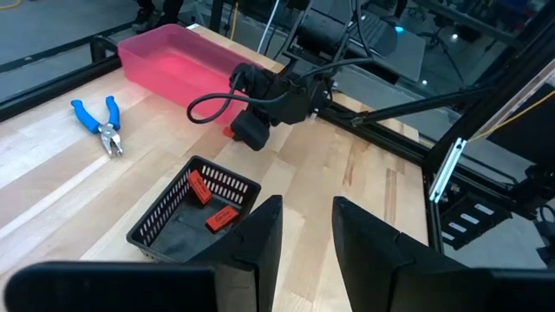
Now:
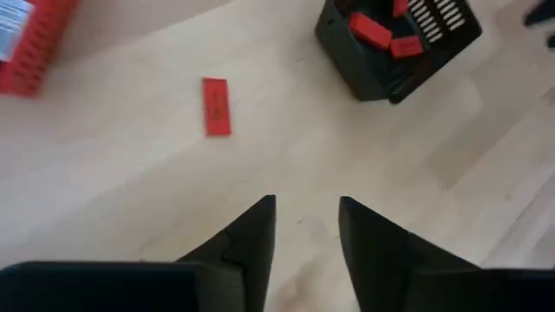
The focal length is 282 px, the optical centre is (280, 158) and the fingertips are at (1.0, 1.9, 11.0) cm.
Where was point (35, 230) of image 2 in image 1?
out of view
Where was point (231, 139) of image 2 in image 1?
out of view
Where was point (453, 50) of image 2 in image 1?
[253, 200]
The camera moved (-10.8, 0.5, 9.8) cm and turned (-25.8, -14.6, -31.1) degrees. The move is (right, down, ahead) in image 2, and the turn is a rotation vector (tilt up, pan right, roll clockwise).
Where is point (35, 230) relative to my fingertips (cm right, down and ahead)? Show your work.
In image 1: out of view, so can't triangulate
Depth: about 18.9 cm
Right of the camera: about -16.7 cm
Down from the camera: about 4.9 cm
Offset = (right, down, depth) - fingertips = (-16.7, 4.9, 18.9) - (1.0, 1.9, 11.0) = (-17.7, 3.0, 7.9) cm
Would the fingertips close on that exact spot? no
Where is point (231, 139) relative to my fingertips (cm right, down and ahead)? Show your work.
In image 1: out of view, so can't triangulate
Depth: about 24.3 cm
Right of the camera = (x - centre x) * depth / focal length = (231 - 280) * 24.3 / 282 = -4.2 cm
Down from the camera = (y - centre y) * depth / focal length = (139 - 158) * 24.3 / 282 = -1.6 cm
Offset = (right, down, depth) - fingertips = (-4.2, -1.6, 24.3) - (1.0, 1.9, 11.0) = (-5.2, -3.5, 13.3) cm
Would the fingertips close on that exact spot? no
